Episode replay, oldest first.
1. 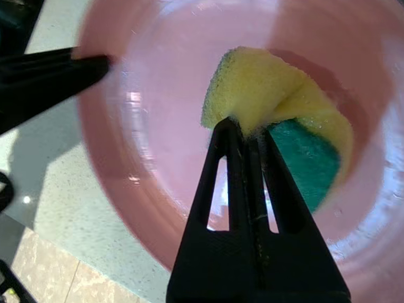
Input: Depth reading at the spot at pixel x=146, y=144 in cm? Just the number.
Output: 22.3
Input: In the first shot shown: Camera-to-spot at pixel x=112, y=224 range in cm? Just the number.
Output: 46.7
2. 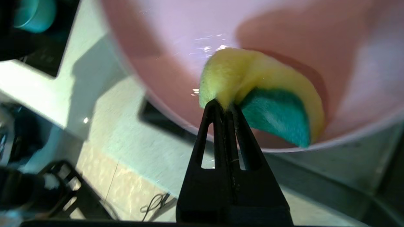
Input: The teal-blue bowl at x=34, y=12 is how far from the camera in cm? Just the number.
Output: 50.7
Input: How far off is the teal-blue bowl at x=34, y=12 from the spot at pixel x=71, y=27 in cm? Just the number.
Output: 8.2
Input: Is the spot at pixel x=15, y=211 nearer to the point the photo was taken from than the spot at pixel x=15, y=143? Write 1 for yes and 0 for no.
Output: 1
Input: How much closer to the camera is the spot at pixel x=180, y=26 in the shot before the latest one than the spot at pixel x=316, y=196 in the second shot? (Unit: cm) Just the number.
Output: 14.6
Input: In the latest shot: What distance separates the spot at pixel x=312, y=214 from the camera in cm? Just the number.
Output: 30.1
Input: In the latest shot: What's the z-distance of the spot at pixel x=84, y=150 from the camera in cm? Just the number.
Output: 172.7
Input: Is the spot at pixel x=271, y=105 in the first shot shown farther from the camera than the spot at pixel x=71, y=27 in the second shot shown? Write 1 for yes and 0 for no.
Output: 0
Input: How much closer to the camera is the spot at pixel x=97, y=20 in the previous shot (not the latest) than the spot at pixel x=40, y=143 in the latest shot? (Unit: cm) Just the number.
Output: 177.5
